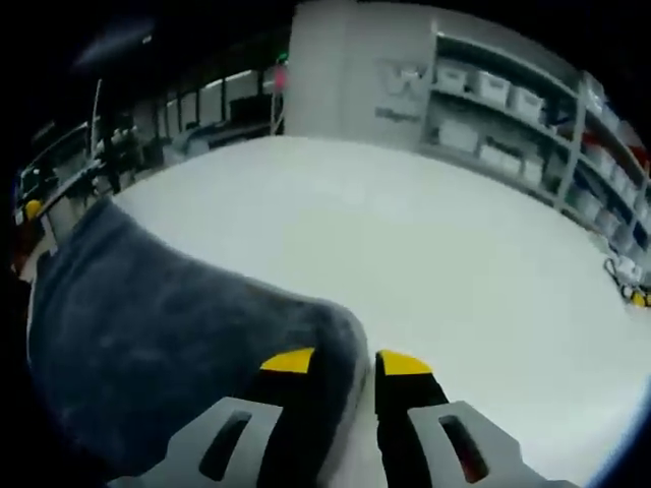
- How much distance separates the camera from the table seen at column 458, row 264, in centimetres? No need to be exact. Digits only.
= 21
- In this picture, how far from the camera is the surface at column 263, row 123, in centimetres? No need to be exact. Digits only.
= 217
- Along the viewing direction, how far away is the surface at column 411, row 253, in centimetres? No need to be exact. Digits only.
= 22
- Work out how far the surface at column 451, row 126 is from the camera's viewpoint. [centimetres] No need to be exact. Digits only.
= 152
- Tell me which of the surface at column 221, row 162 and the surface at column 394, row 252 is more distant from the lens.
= surface at column 221, row 162
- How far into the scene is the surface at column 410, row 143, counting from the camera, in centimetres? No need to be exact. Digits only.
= 209
